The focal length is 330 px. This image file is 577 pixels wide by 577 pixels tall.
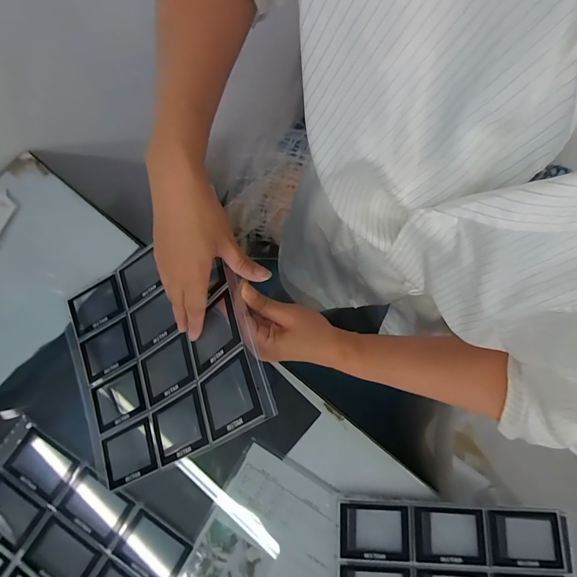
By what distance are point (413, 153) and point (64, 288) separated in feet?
2.021

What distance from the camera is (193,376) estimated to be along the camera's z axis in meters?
0.363

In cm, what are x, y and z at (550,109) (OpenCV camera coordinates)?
(11.5, -7.9, 14.6)

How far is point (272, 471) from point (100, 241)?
1.601 feet

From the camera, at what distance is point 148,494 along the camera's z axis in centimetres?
43.8

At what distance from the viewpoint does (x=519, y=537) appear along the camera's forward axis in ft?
1.368

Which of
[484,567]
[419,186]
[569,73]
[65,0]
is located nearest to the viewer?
[569,73]

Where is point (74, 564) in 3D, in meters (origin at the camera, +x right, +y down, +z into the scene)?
(-0.267, 0.344, 0.413)

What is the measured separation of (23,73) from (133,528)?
29.19 inches

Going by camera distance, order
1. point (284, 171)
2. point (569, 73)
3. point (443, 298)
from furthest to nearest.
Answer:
point (284, 171)
point (443, 298)
point (569, 73)

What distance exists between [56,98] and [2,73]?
8.0 centimetres

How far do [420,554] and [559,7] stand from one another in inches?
20.46

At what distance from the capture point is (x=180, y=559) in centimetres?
41.0

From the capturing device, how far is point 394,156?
195 mm

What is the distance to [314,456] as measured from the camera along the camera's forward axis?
458 mm

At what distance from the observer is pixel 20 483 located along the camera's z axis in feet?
1.428

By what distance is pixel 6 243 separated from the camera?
0.508 m

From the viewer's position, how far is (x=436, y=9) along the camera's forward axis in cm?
14.7

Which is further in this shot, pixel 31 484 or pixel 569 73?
pixel 31 484

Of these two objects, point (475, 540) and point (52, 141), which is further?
point (52, 141)

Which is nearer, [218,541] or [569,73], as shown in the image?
[569,73]

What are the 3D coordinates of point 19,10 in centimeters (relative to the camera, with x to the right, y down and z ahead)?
(-40.2, -41.6, 49.4)

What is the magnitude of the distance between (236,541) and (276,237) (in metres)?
0.623
